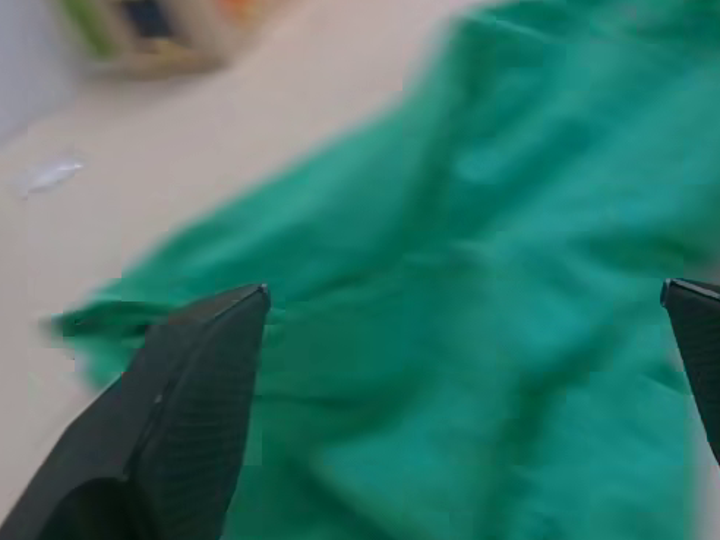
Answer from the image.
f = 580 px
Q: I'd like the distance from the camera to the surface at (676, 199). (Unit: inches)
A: Around 7.5 inches.
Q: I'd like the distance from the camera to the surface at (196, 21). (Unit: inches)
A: Around 18.6 inches.
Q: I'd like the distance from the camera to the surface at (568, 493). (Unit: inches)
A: Around 5.5 inches.
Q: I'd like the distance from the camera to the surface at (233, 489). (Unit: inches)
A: Around 3.3 inches.
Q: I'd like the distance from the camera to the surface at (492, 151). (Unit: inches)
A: Around 8.5 inches.
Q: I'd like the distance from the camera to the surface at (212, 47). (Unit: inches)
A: Around 19.1 inches.
